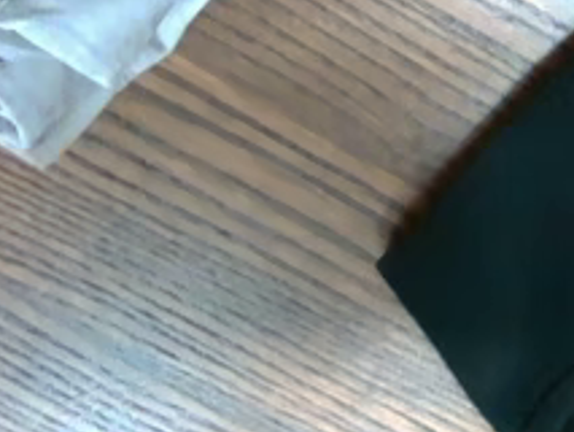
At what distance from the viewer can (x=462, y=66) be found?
20.4 centimetres

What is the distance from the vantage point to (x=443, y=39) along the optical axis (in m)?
0.203

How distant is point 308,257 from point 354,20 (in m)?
0.059

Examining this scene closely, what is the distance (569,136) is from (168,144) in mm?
95

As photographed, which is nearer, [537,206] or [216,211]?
[537,206]

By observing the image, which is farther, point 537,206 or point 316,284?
point 316,284

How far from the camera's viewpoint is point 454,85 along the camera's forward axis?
0.205m

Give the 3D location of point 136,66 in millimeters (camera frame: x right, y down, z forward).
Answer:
(-29, -31, 189)

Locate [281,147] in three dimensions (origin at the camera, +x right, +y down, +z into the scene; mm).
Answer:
(0, -16, 215)

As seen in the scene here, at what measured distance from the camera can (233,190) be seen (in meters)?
0.219

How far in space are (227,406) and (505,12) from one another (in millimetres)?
122

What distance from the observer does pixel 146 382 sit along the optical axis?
235 mm

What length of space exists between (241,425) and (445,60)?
0.108m

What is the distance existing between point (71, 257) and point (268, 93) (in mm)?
63

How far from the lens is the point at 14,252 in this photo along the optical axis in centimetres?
23.0

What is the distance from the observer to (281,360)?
230 millimetres

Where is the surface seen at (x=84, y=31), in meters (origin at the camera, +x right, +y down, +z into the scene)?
(-0.036, -0.034, 0.174)

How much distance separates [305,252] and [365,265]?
0.015 m

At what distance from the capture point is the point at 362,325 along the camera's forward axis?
0.225m

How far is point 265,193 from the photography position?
0.716ft

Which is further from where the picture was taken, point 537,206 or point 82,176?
point 82,176
